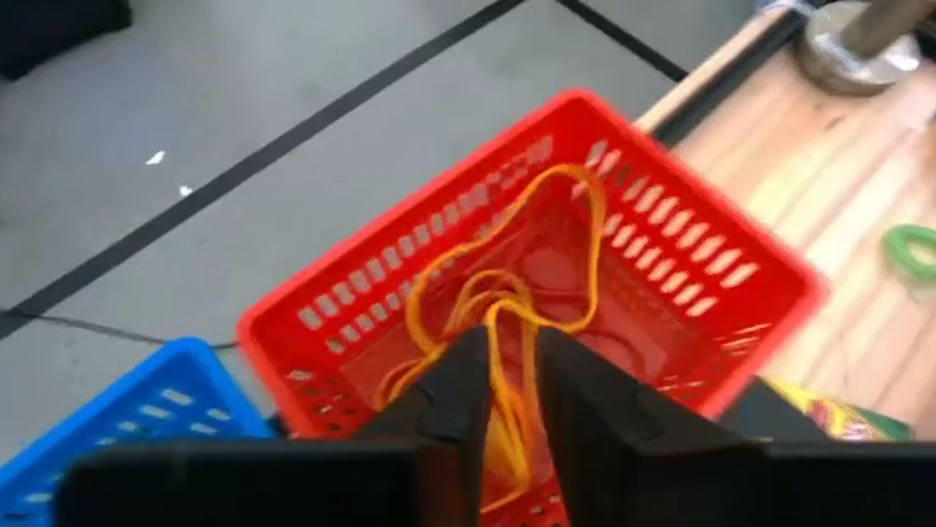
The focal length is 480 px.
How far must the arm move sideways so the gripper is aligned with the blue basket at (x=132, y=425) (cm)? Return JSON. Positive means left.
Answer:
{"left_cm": 11.2}
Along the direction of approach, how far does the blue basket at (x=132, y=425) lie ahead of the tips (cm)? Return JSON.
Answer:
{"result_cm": 2.0}
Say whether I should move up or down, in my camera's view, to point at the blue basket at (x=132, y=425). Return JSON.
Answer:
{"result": "down"}
